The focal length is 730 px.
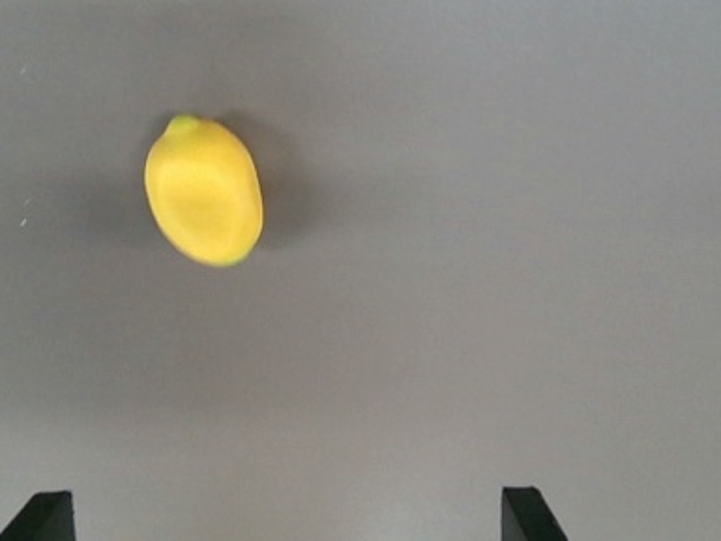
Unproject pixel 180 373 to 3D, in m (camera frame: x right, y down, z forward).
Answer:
(-0.126, 0.072, 0.508)

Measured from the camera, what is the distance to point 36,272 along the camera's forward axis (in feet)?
1.56

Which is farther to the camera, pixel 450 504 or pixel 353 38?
pixel 450 504

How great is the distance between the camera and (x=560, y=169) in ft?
1.46

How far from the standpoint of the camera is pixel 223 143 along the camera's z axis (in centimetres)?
40.5

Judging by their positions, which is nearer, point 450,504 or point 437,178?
point 437,178

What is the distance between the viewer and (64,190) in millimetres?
451

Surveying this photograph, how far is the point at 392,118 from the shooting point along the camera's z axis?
1.414ft

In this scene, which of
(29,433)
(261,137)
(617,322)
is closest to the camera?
(261,137)

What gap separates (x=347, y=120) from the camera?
432 millimetres

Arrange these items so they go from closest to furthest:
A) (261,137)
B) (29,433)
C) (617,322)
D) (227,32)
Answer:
1. (227,32)
2. (261,137)
3. (617,322)
4. (29,433)

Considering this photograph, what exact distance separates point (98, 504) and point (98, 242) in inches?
8.75

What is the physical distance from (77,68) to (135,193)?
0.08m

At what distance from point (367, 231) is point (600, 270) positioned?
15.3 centimetres

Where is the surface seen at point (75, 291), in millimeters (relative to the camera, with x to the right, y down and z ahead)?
(-192, 14, 482)

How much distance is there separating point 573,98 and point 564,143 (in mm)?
27

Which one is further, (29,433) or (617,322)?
(29,433)

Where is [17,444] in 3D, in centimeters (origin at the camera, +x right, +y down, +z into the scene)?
(-25.6, 13.0, 53.6)

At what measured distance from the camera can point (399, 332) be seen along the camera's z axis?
0.49m

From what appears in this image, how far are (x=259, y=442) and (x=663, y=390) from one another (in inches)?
11.37

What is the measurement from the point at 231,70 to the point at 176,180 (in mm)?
76

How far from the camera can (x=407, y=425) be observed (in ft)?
1.73

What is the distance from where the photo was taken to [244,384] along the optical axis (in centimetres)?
51.3
